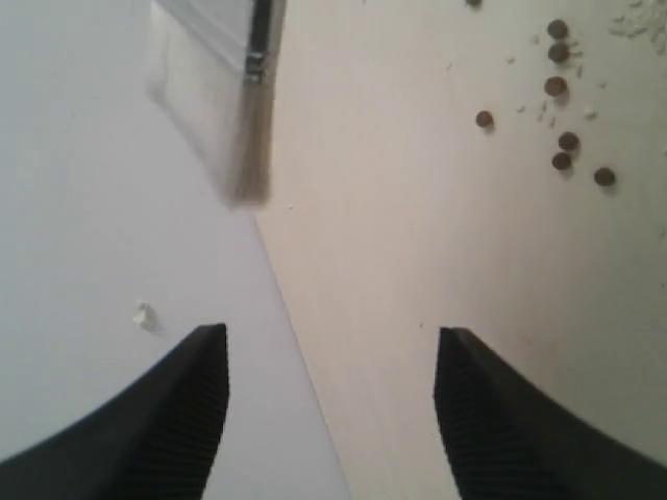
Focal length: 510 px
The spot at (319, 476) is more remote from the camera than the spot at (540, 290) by 9.8 in.
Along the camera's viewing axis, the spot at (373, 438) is 17.9 in out.
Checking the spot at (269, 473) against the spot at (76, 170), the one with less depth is the spot at (76, 170).
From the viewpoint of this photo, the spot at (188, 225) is 17.7 in away.
